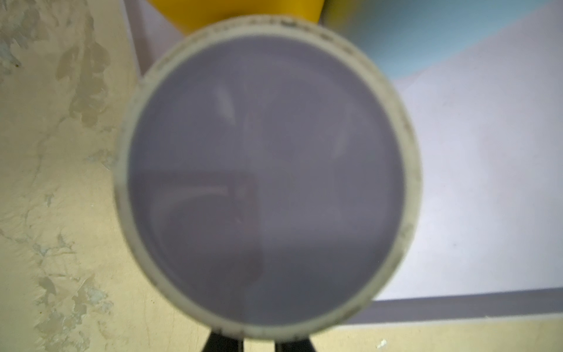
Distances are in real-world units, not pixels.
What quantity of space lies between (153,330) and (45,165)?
164 millimetres

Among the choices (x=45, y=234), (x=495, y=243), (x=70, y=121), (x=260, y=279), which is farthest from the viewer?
(x=45, y=234)

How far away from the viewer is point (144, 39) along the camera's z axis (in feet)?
0.442

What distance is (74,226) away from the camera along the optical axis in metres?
0.172

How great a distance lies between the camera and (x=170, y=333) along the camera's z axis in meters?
0.179

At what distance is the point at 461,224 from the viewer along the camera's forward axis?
0.438ft

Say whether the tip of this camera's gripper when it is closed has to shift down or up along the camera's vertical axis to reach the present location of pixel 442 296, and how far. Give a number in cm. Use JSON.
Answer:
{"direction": "down", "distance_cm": 3.5}

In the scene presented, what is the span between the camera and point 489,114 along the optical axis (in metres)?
0.121

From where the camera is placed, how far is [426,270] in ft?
0.463

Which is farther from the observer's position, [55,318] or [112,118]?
[55,318]

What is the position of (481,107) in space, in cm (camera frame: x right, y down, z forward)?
(13.0, -3.6, 12.1)

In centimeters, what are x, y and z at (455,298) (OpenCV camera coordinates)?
(13.3, 8.6, 14.1)

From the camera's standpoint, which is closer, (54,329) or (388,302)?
(388,302)

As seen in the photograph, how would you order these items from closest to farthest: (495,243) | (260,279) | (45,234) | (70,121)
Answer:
(260,279)
(495,243)
(70,121)
(45,234)

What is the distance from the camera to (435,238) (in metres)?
0.137

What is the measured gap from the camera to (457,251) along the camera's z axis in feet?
0.448

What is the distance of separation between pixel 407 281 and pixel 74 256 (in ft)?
0.917

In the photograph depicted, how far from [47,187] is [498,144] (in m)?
0.339

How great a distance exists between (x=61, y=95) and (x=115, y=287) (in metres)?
0.158

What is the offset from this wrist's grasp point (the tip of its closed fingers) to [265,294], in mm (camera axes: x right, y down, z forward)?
(-1, -19, -40)

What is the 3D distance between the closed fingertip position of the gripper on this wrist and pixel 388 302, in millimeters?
112

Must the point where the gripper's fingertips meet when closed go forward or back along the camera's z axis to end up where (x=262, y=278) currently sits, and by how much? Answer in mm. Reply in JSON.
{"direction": "back", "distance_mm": 40}

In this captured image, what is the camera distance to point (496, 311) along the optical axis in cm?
13.2

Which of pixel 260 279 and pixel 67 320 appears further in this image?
pixel 67 320

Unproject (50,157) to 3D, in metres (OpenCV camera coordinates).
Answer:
(-0.183, -0.009, 0.164)

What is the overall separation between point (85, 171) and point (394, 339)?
0.279 m

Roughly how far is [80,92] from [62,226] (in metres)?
0.112
